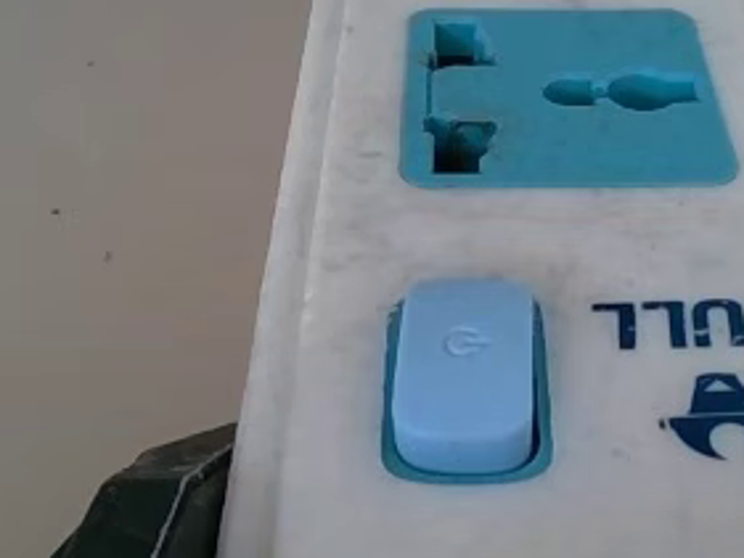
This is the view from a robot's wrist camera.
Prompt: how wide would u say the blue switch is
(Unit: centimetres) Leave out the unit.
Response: 1.0

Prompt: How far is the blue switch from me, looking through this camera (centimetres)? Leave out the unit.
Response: 7.4

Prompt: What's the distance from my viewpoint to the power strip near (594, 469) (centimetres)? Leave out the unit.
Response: 7.5

